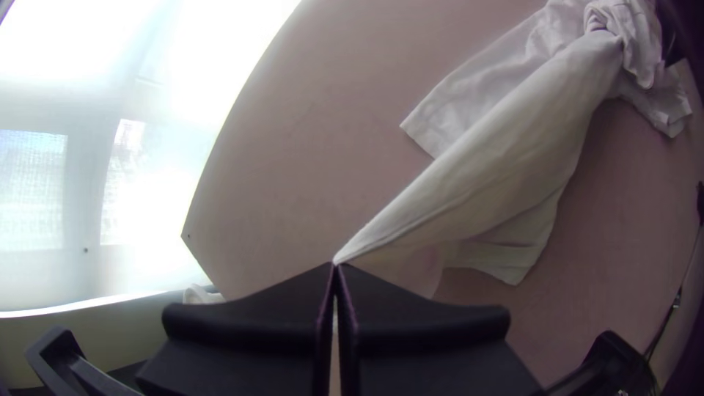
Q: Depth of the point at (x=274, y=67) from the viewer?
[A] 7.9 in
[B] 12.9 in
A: B
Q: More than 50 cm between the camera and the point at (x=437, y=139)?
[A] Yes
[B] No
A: B
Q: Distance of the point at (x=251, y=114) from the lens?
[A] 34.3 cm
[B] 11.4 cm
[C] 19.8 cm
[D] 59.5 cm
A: A
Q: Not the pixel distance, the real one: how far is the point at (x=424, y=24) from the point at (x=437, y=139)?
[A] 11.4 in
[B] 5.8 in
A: B
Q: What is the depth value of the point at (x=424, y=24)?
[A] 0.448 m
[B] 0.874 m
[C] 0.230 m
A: C
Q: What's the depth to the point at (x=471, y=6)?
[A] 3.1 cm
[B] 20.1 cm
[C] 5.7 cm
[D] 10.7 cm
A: B
